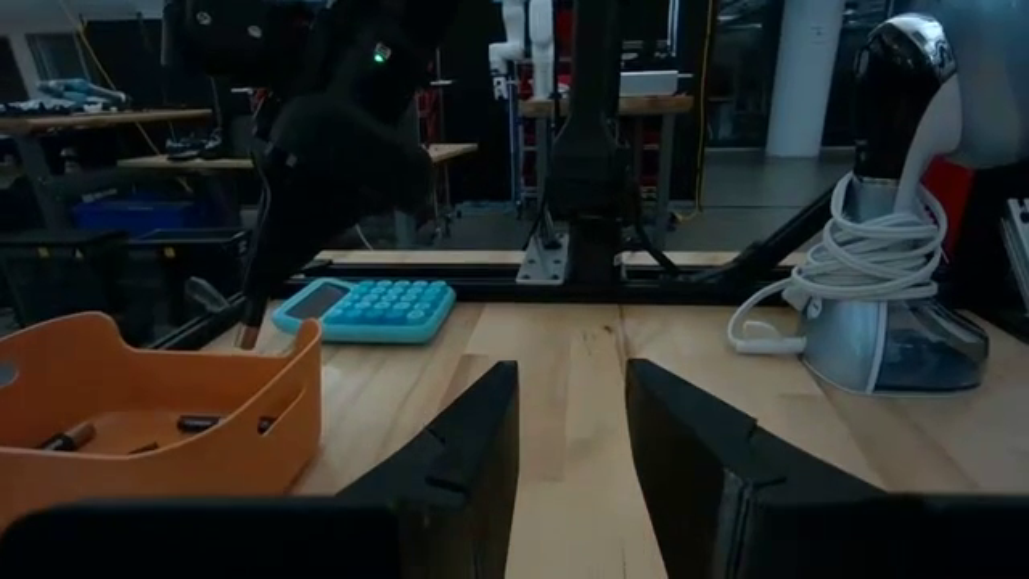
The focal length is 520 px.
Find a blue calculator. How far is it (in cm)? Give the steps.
Pixel: (370, 312)
Edges: (277, 309), (449, 312)
Size in pixels = sqrt((449 - 277)**2 + (312 - 309)**2) = 172 px
Physical size ~ 16.1 cm
Depth = focal length * physical size / size in pixels = 520 * 16.1 / 172 = 48.7 cm
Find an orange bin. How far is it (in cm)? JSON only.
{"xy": [87, 380], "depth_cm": 35.8}
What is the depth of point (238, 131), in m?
2.59
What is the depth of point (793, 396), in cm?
37.2
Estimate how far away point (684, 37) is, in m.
3.66
